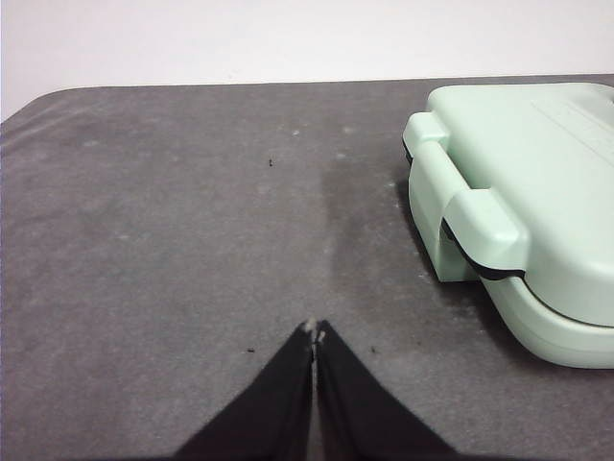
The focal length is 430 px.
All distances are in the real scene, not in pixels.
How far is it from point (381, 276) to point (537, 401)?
0.12m

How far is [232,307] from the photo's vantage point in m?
0.29

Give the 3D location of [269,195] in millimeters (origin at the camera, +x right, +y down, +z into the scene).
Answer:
(-42, -33, 400)

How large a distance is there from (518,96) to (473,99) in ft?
0.12

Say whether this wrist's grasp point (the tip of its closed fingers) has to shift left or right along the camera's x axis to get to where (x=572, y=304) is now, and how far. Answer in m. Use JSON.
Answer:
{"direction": "right", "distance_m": 0.115}

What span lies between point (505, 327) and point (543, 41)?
1.921 ft

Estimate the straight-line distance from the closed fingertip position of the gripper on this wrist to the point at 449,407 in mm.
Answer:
139

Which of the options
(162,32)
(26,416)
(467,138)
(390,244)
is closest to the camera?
(26,416)

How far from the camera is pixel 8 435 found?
0.704 feet

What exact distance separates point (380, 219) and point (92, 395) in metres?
0.24

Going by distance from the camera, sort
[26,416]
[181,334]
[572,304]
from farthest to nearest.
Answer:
1. [181,334]
2. [26,416]
3. [572,304]

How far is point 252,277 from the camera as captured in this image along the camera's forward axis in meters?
0.31

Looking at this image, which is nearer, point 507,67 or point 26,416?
point 26,416

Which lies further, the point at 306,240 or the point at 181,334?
the point at 306,240

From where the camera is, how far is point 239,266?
12.58 inches

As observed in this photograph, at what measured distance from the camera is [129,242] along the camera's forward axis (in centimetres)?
34.4

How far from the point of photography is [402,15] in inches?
25.07

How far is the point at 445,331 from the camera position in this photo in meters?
0.27

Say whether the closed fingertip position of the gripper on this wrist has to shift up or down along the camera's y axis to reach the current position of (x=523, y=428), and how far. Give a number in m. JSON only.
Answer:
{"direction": "down", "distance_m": 0.068}

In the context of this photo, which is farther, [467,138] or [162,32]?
[162,32]

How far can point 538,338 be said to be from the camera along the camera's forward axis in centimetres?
21.6

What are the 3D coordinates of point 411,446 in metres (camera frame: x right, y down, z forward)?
(0.015, 0.033, 0.067)

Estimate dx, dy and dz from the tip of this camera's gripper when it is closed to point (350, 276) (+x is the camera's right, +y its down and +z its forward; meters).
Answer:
(0.025, 0.003, 0.187)

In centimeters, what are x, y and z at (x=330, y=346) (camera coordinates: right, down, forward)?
(0.4, 2.7, 10.3)

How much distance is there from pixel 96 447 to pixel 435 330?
7.59 inches

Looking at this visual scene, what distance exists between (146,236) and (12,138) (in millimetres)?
293

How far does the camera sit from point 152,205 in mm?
389
